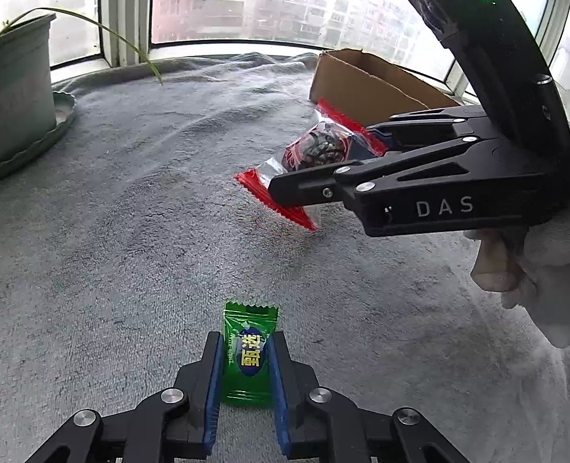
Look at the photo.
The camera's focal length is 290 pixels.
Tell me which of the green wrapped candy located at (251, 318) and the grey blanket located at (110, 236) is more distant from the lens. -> the grey blanket
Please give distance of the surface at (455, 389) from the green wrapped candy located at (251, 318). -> roughly 13.0 cm
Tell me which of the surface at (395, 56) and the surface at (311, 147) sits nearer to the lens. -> the surface at (311, 147)
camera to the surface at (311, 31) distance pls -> roughly 43.5 cm
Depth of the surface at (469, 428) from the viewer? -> roughly 11.6 cm
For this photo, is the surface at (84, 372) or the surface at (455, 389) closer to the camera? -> the surface at (84, 372)
